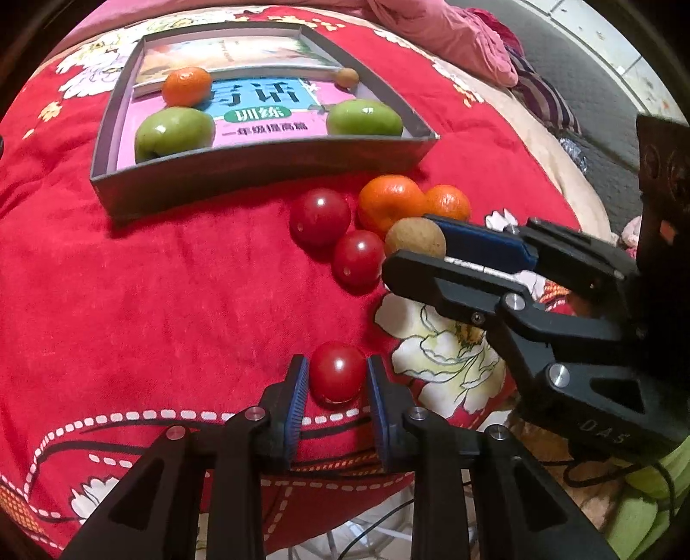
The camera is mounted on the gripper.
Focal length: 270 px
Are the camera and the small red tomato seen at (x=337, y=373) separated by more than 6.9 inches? nope
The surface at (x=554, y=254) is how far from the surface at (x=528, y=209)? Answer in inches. about 7.9 inches
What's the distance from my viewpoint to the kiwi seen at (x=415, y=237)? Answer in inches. about 3.8 inches
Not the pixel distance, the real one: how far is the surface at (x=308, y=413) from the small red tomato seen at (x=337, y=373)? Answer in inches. about 1.0 inches
